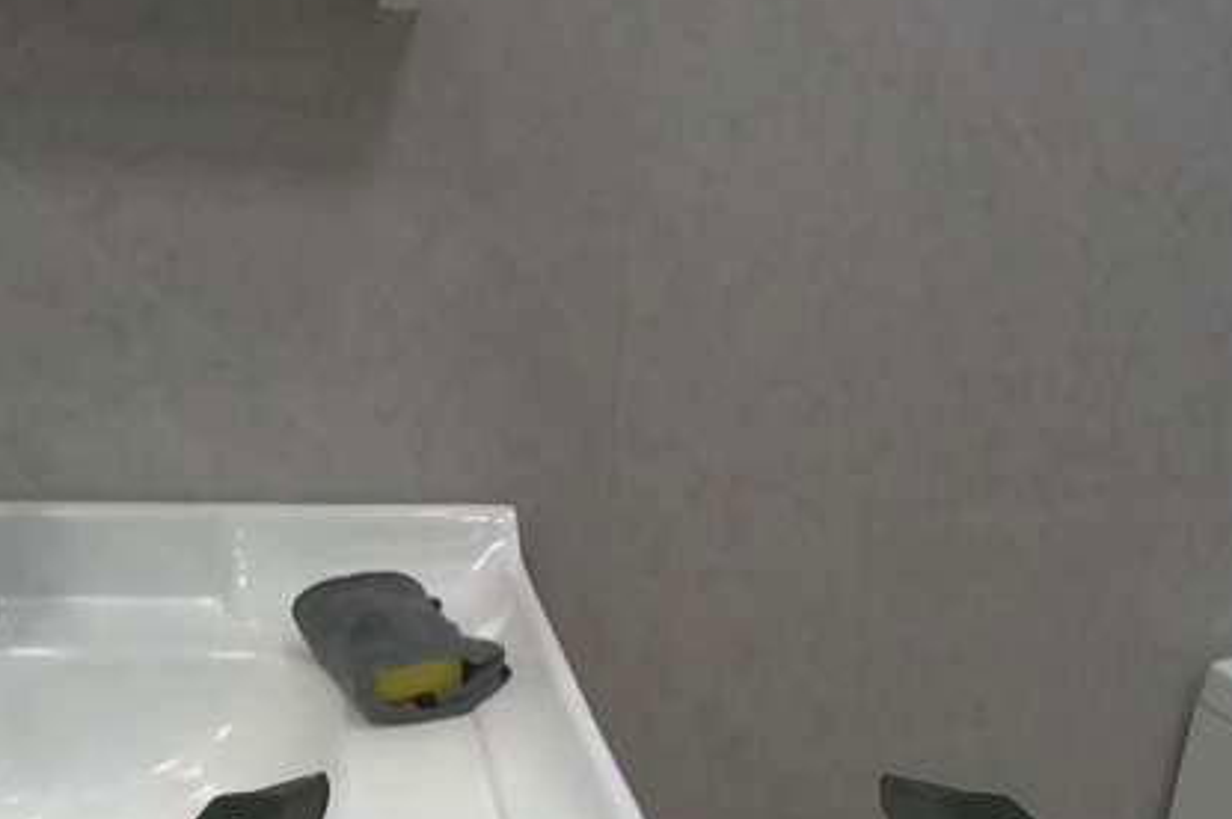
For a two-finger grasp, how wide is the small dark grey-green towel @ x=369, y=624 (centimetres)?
8.3cm
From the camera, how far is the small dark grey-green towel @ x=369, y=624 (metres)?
0.739m
